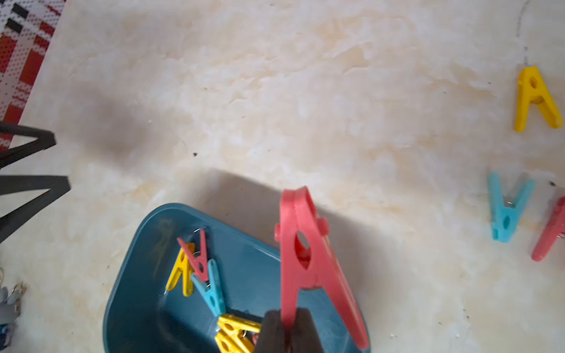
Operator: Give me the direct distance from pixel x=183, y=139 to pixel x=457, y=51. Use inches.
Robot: 13.3 inches
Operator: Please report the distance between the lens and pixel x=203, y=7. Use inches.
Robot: 15.9 inches
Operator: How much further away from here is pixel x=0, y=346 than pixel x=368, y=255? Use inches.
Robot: 4.7 inches
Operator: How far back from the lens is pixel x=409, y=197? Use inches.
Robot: 9.9 inches
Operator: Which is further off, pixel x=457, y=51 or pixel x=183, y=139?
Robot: Pixel x=183, y=139
